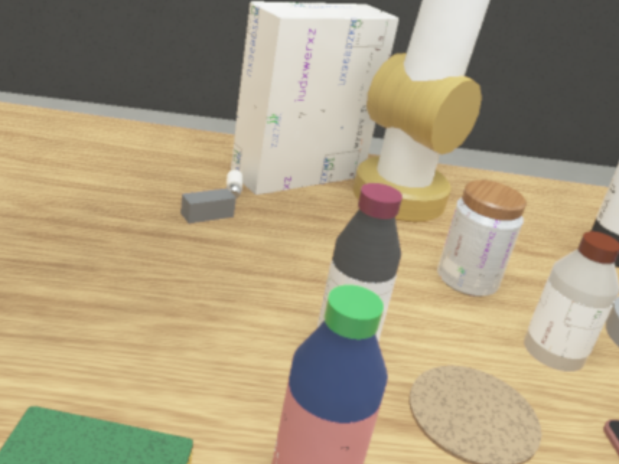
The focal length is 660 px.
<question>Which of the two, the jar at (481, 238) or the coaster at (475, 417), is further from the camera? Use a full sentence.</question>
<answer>Between the coaster at (475, 417) and the jar at (481, 238), the one that lies farther from the camera is the jar.</answer>
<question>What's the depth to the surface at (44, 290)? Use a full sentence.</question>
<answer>The picture puts the surface at (44, 290) at a depth of 55.1 cm.</answer>
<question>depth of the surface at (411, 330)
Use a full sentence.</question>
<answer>From the viewpoint of this photo, the surface at (411, 330) is 58.7 cm away.</answer>
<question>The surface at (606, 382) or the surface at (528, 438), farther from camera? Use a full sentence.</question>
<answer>Ranking the surface at (606, 382) and the surface at (528, 438) by depth, the farther comes out as the surface at (606, 382).</answer>
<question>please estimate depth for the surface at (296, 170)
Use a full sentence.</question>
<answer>The camera is separated from the surface at (296, 170) by 77.7 cm.</answer>
